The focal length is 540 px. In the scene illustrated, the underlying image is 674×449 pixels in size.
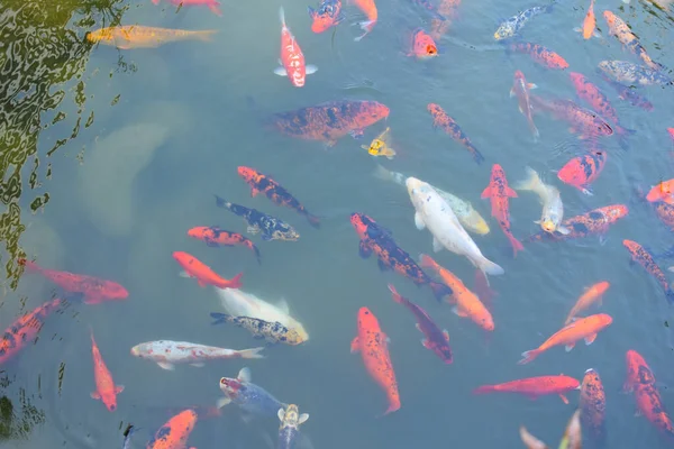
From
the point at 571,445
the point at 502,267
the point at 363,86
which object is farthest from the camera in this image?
the point at 363,86

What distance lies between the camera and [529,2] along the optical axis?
29.6 feet

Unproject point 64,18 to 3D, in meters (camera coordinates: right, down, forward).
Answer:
(-3.72, -2.81, 7.39)

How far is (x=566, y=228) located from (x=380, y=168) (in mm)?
2348

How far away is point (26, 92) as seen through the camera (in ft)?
21.6

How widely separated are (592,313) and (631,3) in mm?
6241

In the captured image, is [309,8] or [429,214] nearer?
[429,214]

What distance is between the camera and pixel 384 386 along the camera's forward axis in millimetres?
5359

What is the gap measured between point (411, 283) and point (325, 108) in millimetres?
2459

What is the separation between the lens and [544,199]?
6.76 meters

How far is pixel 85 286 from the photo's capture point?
215 inches

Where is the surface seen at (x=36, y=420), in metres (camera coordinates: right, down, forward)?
(-2.68, 1.75, 4.82)

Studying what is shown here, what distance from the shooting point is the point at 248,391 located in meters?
5.07

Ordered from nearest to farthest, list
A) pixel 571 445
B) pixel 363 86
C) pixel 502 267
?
1. pixel 571 445
2. pixel 502 267
3. pixel 363 86

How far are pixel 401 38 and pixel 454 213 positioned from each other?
3253 mm

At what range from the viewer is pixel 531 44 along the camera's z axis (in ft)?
27.2

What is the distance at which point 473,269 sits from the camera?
20.3 ft

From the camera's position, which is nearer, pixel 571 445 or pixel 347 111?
pixel 571 445

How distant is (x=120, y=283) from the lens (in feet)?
18.5

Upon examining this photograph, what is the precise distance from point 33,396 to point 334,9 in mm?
6209

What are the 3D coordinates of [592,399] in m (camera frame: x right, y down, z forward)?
(2.56, 1.75, 5.42)

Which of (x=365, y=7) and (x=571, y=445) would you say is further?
(x=365, y=7)

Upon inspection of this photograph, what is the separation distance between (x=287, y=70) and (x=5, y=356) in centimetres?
463
